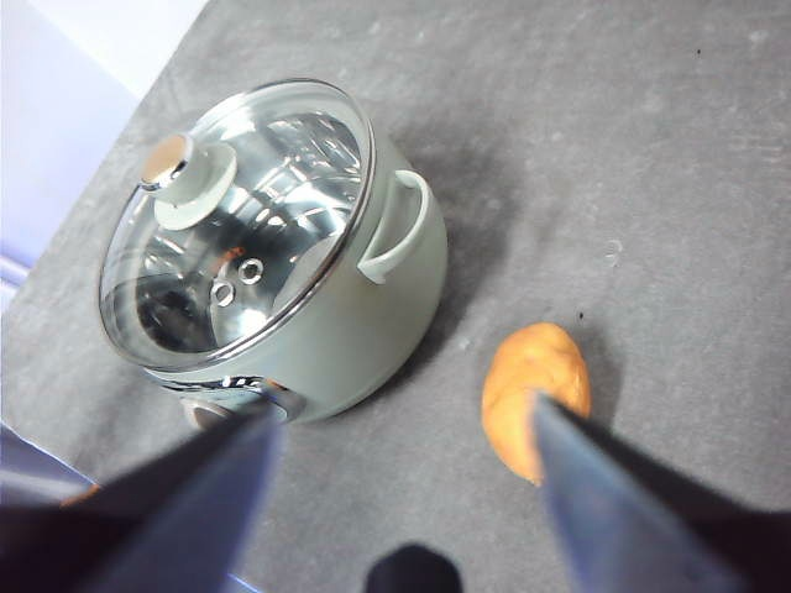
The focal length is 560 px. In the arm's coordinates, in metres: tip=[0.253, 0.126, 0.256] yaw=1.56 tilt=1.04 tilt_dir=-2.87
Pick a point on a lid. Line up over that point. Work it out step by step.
Lid: pixel (240, 215)
Spot straight below the gripper: (582, 568)
Error right in the picture ≈ -0.227 m
Error up in the picture ≈ 0.276 m
Picture right, in the arm's axes = (cos(yaw), sin(yaw)) = (cos(1.56), sin(1.56)) = (0.011, 1.000)
Picture up, in the arm's axes = (-sin(yaw), cos(yaw)) = (-1.000, 0.011)
Move = error right · picture right + error up · picture up = -0.227 · (0.011, 1.000) + 0.276 · (-1.000, 0.011) = (-0.278, -0.224) m
New position = tip + move = (0.253, 0.126) + (-0.278, -0.224) = (-0.025, -0.098) m
Length of the move = √((-0.278)² + (-0.224)²) = 0.357 m
Lined up before the move (within 0.02 m)? 0.357 ≥ 0.02, so no
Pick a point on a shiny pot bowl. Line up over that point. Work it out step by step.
Shiny pot bowl: pixel (273, 271)
Spot straight below the gripper: (582, 568)
Error right in the picture ≈ -0.223 m
Error up in the picture ≈ 0.249 m
Picture right, in the arm's axes = (cos(yaw), sin(yaw)) = (cos(1.56), sin(1.56)) = (0.011, 1.000)
Picture up, in the arm's axes = (-sin(yaw), cos(yaw)) = (-1.000, 0.011)
Move = error right · picture right + error up · picture up = -0.223 · (0.011, 1.000) + 0.249 · (-1.000, 0.011) = (-0.251, -0.220) m
New position = tip + move = (0.253, 0.126) + (-0.251, -0.220) = (0.002, -0.094) m
Length of the move = √((-0.251)² + (-0.220)²) = 0.334 m
Lined up before the move (within 0.02 m)? 0.334 ≥ 0.02, so no
